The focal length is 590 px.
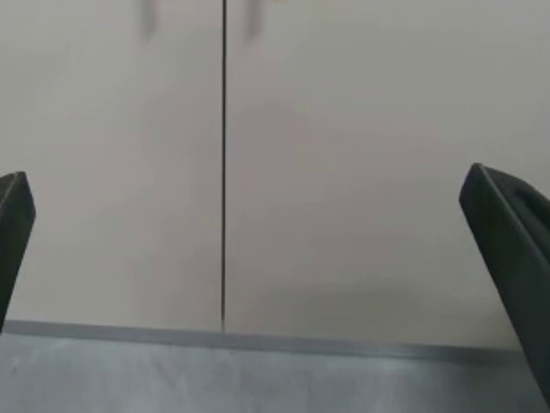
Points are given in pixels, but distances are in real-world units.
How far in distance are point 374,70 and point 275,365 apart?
0.533 m

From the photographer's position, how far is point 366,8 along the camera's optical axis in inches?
17.16

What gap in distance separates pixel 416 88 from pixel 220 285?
320 millimetres

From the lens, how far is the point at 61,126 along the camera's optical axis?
507 mm

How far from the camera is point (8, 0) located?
42.3 centimetres

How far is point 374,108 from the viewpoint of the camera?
49.9cm

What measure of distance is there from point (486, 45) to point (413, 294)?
0.315m

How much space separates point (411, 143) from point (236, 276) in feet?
0.824

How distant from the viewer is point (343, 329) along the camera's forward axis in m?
0.739

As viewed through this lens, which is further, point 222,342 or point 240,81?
point 222,342

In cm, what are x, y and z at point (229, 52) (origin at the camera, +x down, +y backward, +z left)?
(-12.2, -45.8, 3.7)

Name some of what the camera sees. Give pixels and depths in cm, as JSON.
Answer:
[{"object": "cabinet doors", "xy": [222, 99], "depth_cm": 49.0}]

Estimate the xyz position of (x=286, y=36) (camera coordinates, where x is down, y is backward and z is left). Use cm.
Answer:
(-13.1, -45.0, -0.7)

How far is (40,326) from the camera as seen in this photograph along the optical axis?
0.852 metres

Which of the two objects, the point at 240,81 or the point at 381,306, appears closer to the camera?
the point at 240,81

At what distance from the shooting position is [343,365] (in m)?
0.878

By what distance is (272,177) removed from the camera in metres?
0.555

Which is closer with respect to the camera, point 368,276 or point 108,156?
point 108,156
